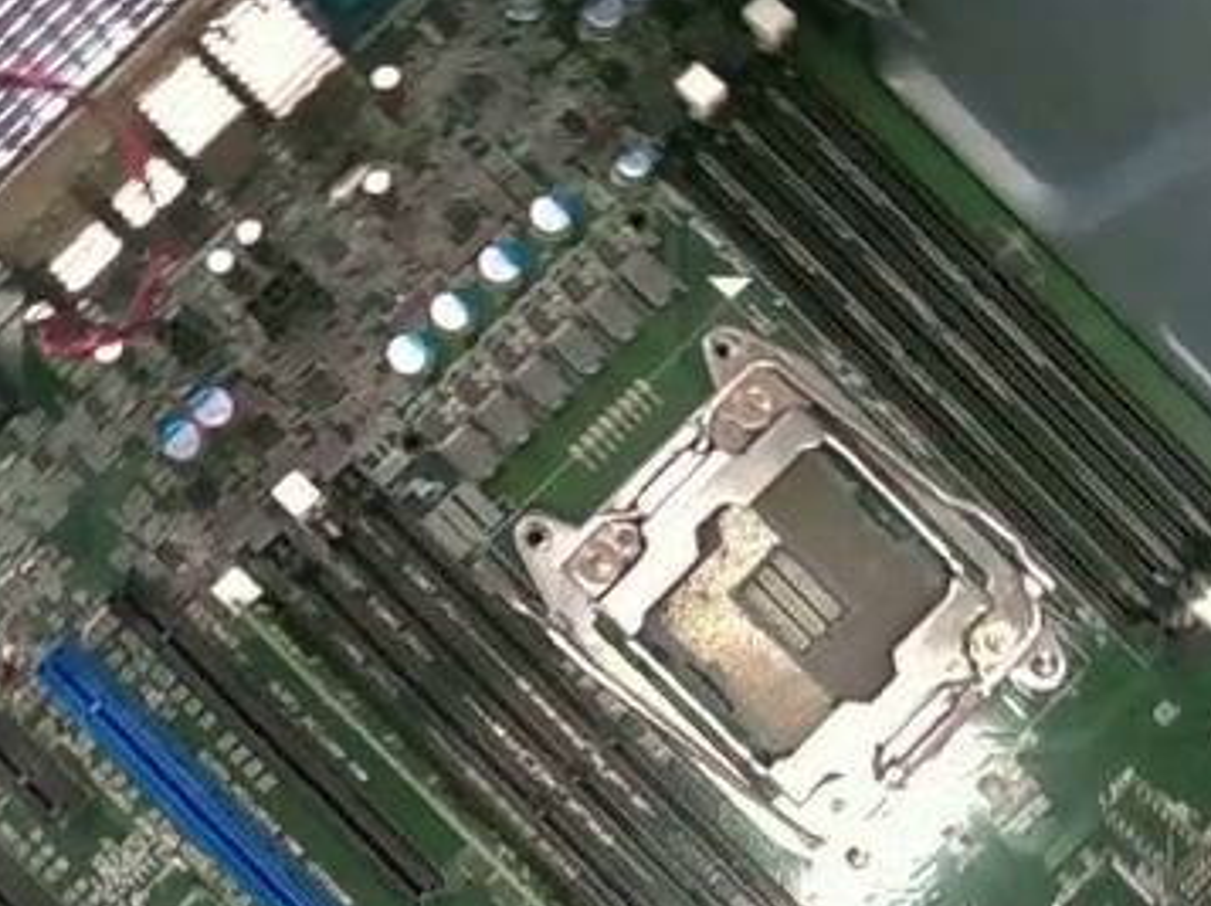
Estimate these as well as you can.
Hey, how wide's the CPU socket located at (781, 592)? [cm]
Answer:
approximately 8.4 cm
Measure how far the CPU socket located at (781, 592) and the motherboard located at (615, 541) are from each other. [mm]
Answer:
approximately 37 mm
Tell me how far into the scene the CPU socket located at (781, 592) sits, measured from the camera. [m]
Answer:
approximately 0.281 m
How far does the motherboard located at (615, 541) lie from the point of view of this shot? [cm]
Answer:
approximately 27.9 cm
